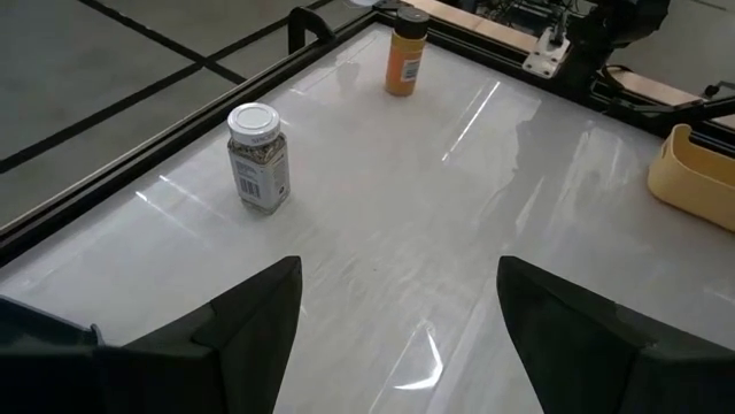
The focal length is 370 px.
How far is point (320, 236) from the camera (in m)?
0.387
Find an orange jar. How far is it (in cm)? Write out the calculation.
Position in the image: (411, 18)
Opposite edges: (391, 48), (420, 55)
Apparent size = √((420 - 391)² + (55 - 48)²) = 30 px
Physical size ≈ 4.1 cm
Depth = focal length × physical size / apparent size = 370 × 4.1 / 30 = 50.6 cm
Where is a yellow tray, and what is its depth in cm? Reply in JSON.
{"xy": [682, 190], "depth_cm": 44.6}
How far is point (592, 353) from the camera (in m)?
0.069
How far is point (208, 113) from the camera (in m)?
0.471
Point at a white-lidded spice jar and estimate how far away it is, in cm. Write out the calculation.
Position in the image: (256, 144)
Opposite edges: (231, 160), (287, 156)
Apparent size = √((287 - 231)² + (160 - 156)²) = 56 px
Physical size ≈ 5.2 cm
Depth = focal length × physical size / apparent size = 370 × 5.2 / 56 = 34.4 cm
